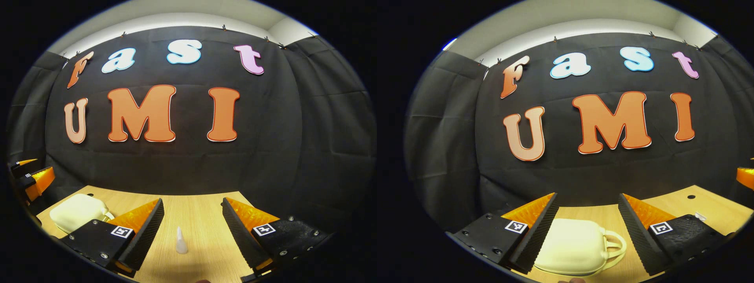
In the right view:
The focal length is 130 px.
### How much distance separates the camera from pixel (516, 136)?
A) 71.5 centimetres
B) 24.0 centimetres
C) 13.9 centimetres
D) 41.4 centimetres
A

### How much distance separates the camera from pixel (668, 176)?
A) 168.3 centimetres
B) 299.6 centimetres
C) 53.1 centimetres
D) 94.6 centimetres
C

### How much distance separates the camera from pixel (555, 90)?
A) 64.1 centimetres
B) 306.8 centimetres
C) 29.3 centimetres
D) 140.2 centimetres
A

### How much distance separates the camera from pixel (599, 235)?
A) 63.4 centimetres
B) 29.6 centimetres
B

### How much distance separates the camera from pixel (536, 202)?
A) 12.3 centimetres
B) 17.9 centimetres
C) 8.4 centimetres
A

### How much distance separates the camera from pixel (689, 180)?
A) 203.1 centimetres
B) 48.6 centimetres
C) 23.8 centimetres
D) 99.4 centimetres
B

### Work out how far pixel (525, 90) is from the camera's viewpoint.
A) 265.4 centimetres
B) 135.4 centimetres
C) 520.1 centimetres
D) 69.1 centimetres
D

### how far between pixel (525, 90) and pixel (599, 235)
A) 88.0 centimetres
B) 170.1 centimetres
A

